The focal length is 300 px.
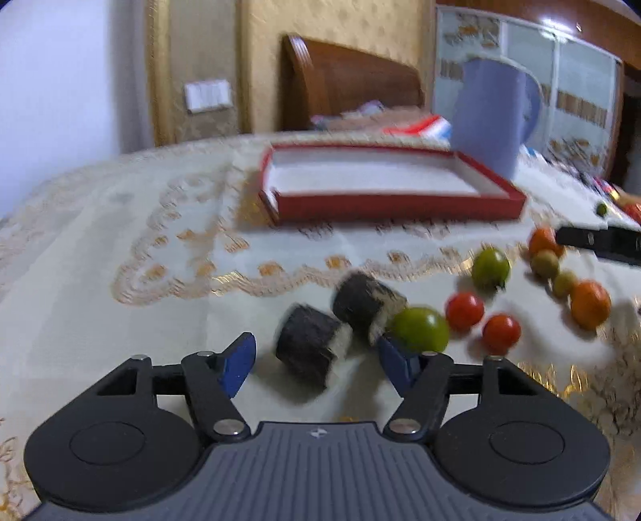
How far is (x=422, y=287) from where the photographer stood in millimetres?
221

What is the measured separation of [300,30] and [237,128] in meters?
0.639

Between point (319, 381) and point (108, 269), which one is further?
point (108, 269)

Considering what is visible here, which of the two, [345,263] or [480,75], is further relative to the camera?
[480,75]

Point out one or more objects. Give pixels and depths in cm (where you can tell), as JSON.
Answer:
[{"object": "green tomato", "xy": [420, 329], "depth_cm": 15.3}, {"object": "orange", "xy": [591, 303]}]

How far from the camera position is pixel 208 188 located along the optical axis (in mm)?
374

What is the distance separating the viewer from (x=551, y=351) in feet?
0.534

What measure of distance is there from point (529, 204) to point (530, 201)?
0.061 ft

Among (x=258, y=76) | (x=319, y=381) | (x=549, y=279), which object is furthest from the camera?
(x=258, y=76)

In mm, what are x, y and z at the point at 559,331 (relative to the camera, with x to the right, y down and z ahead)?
(193, 51, 178)

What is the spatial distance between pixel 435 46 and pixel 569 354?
3914mm

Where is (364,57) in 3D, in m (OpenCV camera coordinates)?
(0.285, -1.271, 1.489)

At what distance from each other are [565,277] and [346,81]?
1542 mm

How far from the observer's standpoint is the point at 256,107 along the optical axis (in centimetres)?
108.9

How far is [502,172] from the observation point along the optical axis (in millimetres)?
471

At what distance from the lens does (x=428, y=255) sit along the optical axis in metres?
0.258

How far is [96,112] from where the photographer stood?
0.620m

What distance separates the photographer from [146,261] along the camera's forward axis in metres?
0.239
